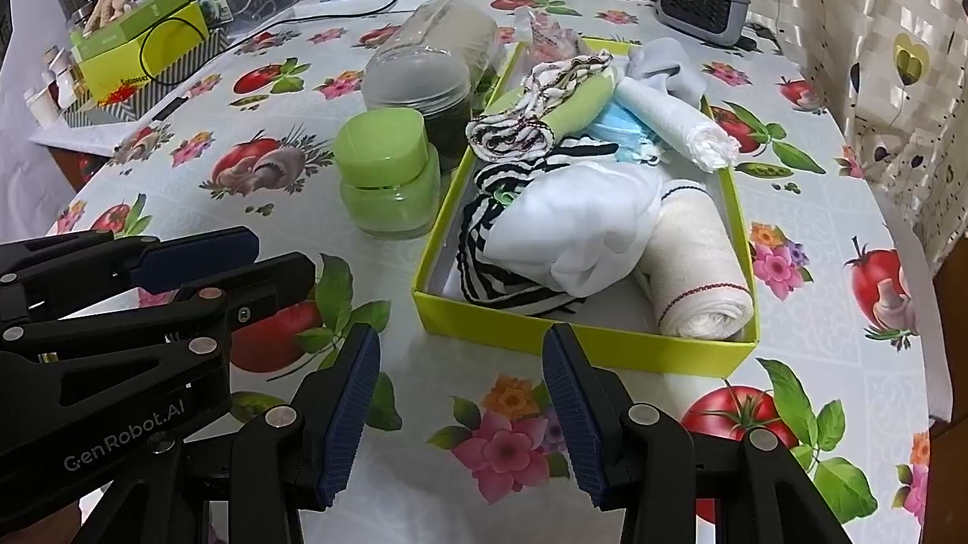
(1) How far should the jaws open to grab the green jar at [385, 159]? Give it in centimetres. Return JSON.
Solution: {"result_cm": 5.3}
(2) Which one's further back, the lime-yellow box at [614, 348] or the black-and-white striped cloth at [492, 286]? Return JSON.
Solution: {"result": "black-and-white striped cloth"}
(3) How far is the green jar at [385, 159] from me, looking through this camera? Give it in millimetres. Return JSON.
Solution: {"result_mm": 202}
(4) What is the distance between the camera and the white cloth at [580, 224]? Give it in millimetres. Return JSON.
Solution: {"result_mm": 154}
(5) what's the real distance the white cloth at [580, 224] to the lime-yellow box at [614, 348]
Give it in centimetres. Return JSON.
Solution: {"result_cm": 5.5}
